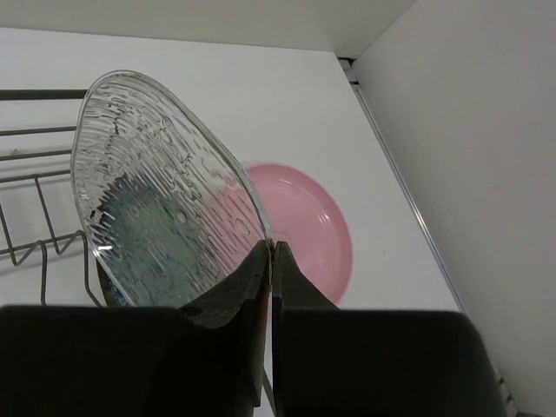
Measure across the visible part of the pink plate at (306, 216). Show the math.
Actual size ≈ 18.6 cm
Opposite edges: (258, 164), (350, 274)
Size in the image = sqrt((350 - 258)^2 + (274 - 164)^2) = 143 px
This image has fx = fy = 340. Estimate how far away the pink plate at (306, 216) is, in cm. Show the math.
Depth = focal length * actual size / size in the image = 340 * 18.6 / 143 = 44.2 cm
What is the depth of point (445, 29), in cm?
56.5
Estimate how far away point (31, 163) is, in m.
0.318
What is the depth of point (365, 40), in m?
0.655
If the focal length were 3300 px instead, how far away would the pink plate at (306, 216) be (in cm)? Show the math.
Depth = focal length * actual size / size in the image = 3300 * 18.6 / 143 = 429.2 cm
